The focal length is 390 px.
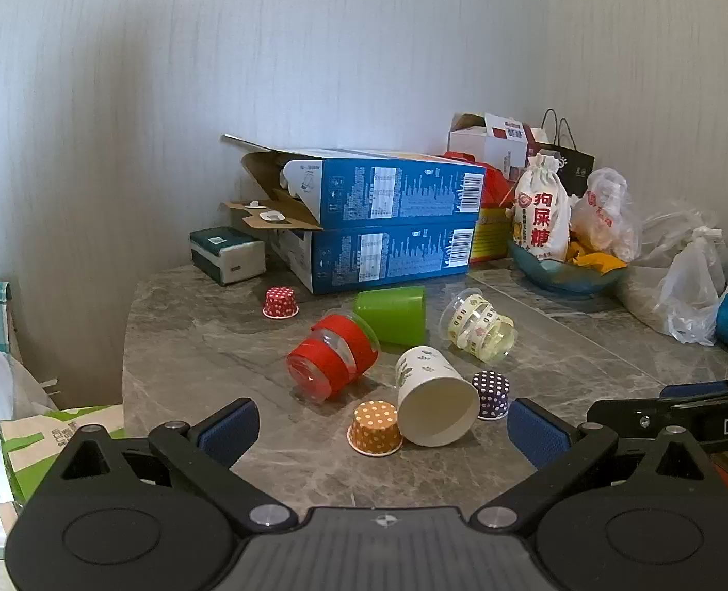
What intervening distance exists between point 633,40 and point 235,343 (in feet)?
3.914

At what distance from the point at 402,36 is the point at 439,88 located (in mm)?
163

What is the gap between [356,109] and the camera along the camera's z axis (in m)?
0.751

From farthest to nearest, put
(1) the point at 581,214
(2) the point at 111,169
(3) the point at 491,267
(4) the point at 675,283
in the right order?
1. (3) the point at 491,267
2. (1) the point at 581,214
3. (2) the point at 111,169
4. (4) the point at 675,283

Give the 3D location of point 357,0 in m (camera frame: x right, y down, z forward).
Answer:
(-0.021, -0.626, 0.640)

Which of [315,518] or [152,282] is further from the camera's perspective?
[152,282]

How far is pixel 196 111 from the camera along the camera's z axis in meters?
0.597

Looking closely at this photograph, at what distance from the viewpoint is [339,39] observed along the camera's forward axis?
0.665 metres

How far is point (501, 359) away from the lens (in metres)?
0.437

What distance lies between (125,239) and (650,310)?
94.1 centimetres

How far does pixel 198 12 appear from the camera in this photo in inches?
20.14

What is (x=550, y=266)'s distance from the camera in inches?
23.11

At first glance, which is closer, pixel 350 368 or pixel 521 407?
pixel 521 407

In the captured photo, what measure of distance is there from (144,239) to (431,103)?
0.696m

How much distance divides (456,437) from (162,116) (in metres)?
0.677

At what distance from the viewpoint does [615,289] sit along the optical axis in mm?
624

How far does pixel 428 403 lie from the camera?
29.8 cm

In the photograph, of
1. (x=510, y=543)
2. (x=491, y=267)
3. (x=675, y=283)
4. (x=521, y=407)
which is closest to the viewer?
(x=510, y=543)

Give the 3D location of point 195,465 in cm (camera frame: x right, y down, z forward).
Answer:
(-3.7, 3.6, 7.2)

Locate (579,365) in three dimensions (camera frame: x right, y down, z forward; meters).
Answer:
(0.273, 0.087, 0.430)

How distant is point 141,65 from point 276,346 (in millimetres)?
556

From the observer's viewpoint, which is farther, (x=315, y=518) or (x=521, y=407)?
(x=521, y=407)

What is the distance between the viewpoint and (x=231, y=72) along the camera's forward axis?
1.964ft
